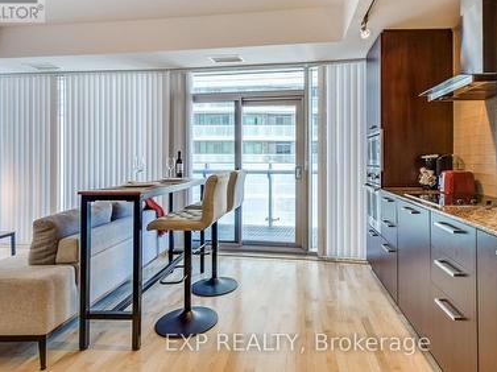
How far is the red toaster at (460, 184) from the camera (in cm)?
269.5
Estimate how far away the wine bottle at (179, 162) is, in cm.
384.6
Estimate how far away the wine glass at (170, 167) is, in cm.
427.7
